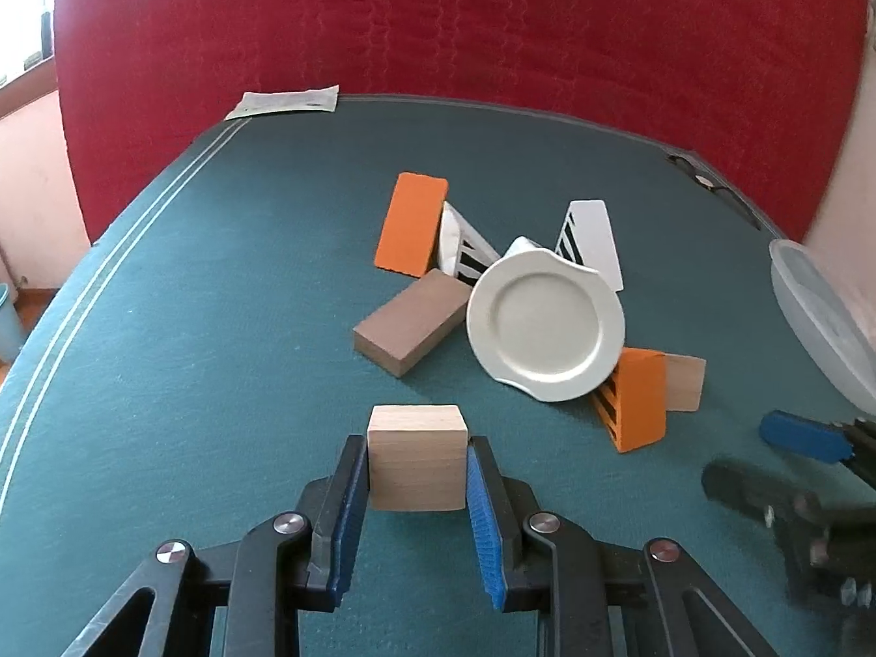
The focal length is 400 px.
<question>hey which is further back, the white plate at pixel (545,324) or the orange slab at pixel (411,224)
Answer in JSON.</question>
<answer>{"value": "orange slab"}</answer>
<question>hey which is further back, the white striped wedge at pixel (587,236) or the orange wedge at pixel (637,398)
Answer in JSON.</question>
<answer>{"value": "white striped wedge"}</answer>
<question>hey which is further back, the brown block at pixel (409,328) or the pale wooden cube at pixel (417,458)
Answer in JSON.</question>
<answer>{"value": "brown block"}</answer>
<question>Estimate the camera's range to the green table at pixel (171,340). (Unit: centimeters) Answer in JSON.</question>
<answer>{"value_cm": 17.5}</answer>
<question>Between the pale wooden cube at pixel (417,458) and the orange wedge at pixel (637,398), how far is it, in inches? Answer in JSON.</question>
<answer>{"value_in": 4.1}</answer>
